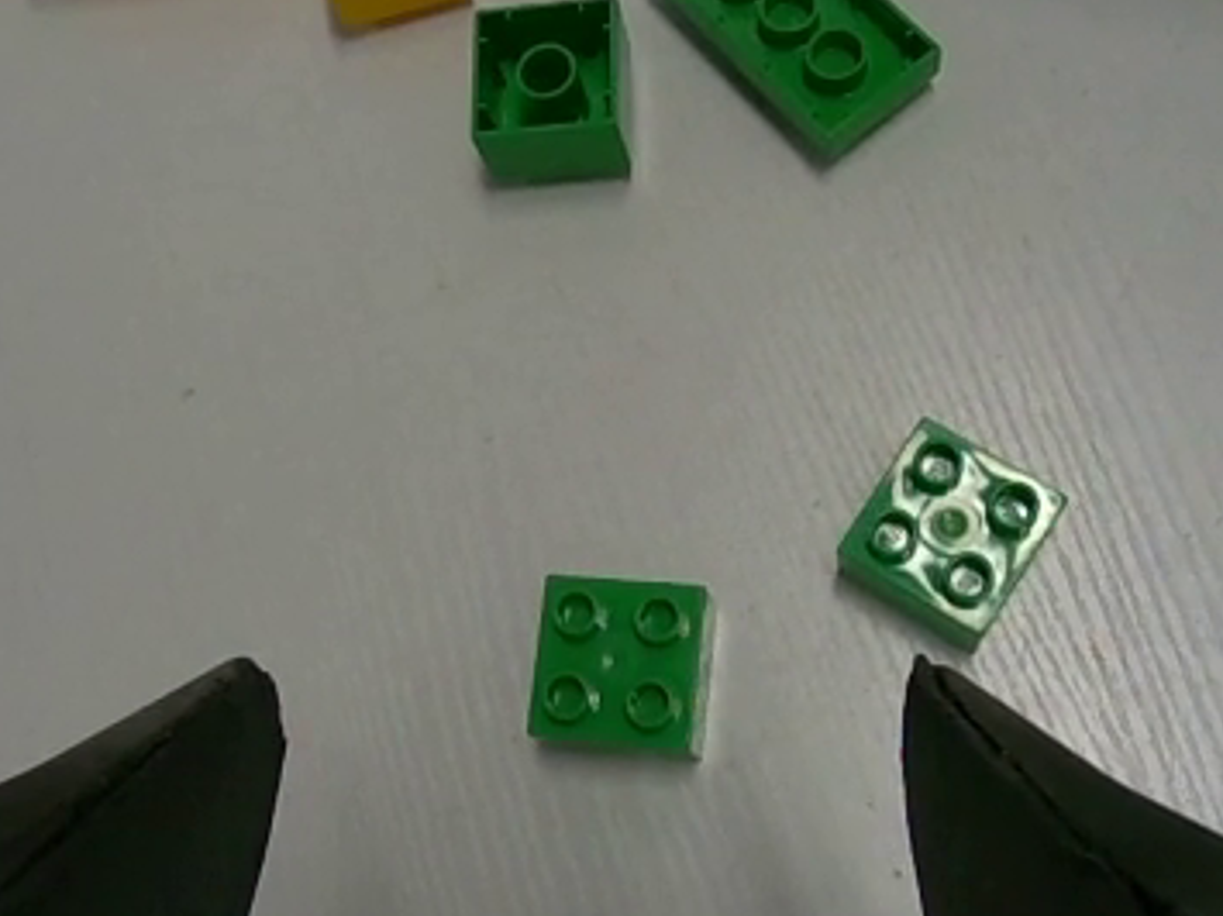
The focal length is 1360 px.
Input: Does a 0.02 meters opening suffice to grasp the square green brick at pixel x=625, y=666 across its width?
(a) Yes
(b) No
Output: (b)
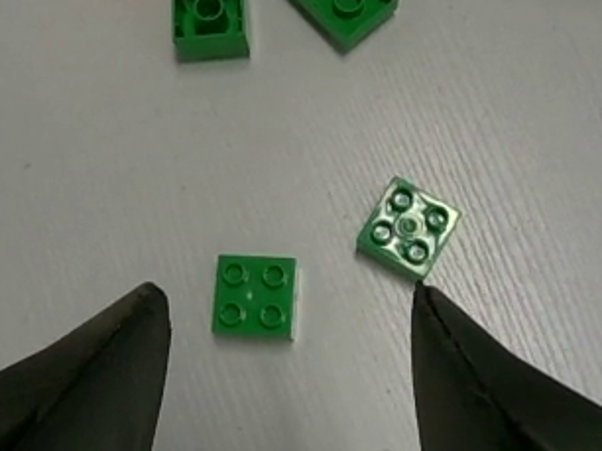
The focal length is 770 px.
Input: Does a 0.049 meters opening suffice to grasp the green lego at pixel x=256, y=298 across its width?
(a) Yes
(b) No
Output: (a)
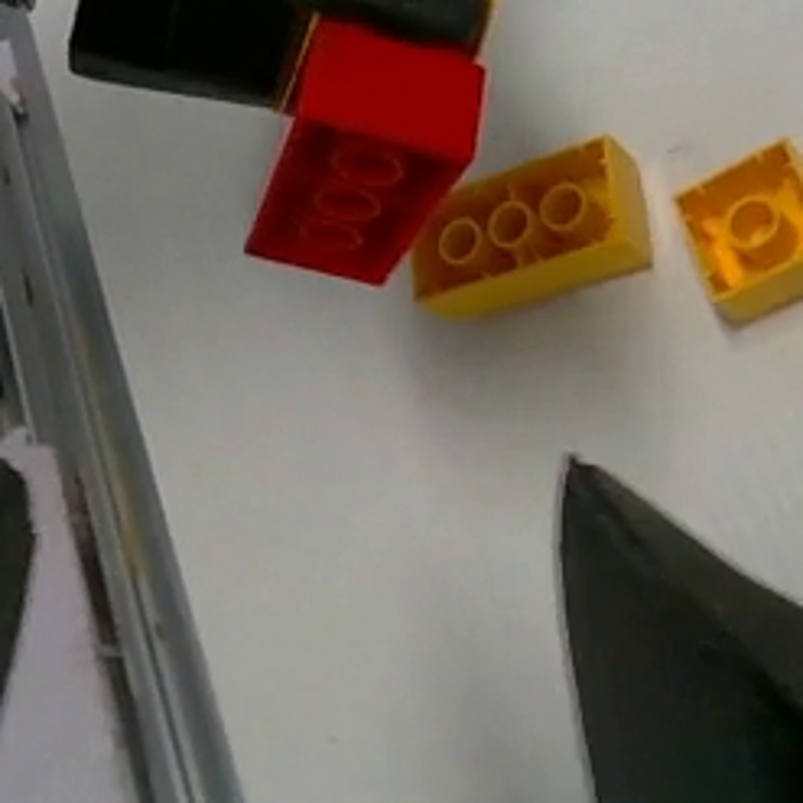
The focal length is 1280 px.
Input: Does a 0.05 meters opening suffice to grasp the orange-yellow lego at pixel x=534, y=225 across its width?
(a) No
(b) Yes
Output: (b)
